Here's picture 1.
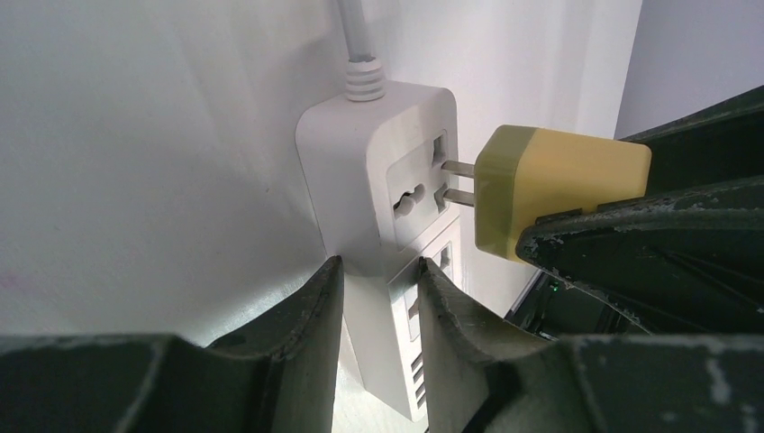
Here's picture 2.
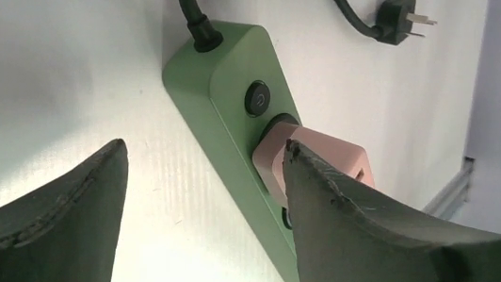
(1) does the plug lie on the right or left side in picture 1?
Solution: Right.
